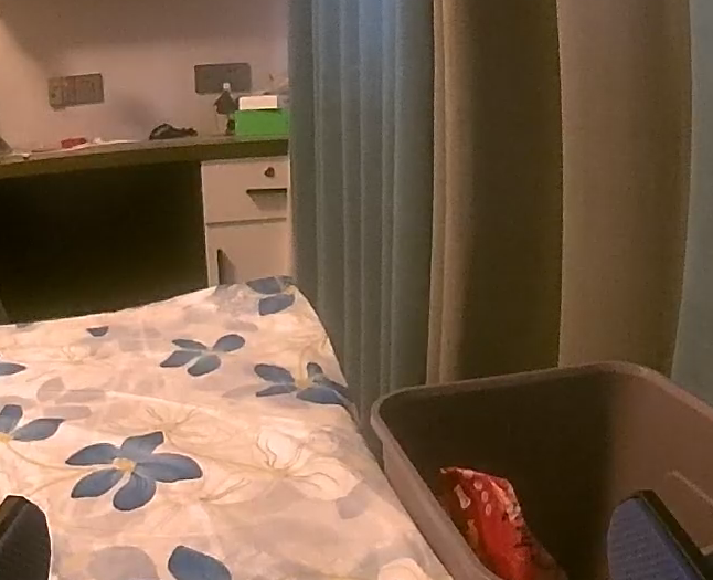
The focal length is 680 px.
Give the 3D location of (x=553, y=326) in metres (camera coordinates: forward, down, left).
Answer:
(0.624, 0.033, -0.185)

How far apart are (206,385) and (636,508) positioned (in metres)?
0.544

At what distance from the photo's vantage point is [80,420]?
1.735 ft

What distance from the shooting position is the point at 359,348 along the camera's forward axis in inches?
41.62

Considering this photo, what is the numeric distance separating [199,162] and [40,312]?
66.3cm

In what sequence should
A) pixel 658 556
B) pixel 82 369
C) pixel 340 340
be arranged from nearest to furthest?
pixel 658 556
pixel 82 369
pixel 340 340

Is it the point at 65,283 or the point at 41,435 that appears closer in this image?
the point at 41,435

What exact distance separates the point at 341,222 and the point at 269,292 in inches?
15.50

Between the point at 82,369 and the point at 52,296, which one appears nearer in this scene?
the point at 82,369

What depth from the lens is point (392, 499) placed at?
0.410 metres

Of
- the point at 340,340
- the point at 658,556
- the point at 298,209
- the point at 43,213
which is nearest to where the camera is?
the point at 658,556

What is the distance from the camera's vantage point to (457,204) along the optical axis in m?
0.617

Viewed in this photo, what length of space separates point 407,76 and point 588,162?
271mm

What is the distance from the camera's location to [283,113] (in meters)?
1.869

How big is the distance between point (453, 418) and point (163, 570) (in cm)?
23.5

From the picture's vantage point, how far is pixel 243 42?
6.767 ft

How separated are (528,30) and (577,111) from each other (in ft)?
0.296

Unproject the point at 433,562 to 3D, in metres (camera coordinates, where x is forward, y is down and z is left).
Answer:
(0.346, 0.146, -0.042)

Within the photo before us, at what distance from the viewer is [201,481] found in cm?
44.3

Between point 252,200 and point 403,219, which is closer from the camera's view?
point 403,219

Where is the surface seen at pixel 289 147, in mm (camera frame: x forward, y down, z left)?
(1542, -327, 151)

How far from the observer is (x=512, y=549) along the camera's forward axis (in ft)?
1.327

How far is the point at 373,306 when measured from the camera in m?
0.967
